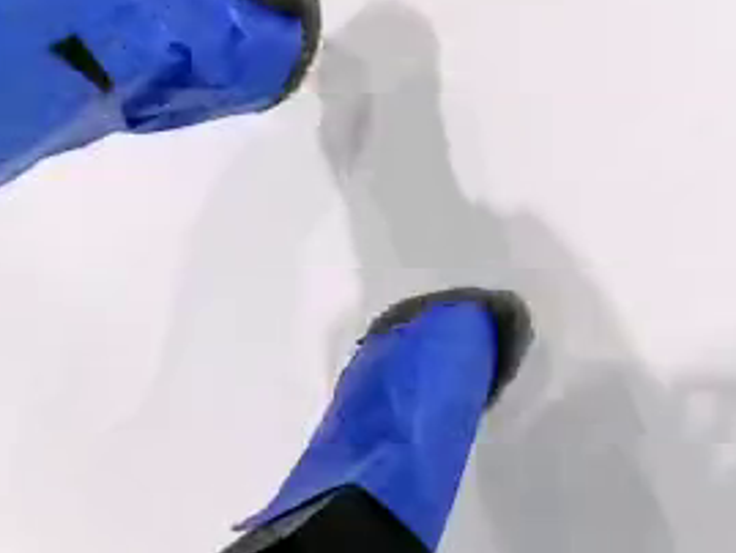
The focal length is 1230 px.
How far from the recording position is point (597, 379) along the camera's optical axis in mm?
125

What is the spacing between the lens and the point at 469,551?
0.140 metres

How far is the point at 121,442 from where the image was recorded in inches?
6.34

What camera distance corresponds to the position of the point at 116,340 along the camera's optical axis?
15.7 centimetres

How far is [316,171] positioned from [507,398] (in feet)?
0.104

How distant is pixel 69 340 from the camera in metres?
0.161

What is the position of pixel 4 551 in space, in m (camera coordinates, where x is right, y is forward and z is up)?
(-0.047, 0.177, -0.036)

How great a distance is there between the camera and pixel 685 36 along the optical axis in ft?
0.361

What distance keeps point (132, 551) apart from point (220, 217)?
0.157ft

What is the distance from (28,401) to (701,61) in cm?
9.9

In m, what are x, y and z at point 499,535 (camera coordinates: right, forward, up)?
(0.014, 0.137, -0.028)

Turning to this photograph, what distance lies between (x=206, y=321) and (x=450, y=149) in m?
0.039

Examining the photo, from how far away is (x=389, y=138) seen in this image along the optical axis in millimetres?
129

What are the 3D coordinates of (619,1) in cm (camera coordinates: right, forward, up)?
(2.3, 11.2, 2.6)

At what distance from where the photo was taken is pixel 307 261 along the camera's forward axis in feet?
0.456

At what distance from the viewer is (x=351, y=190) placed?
5.24 inches
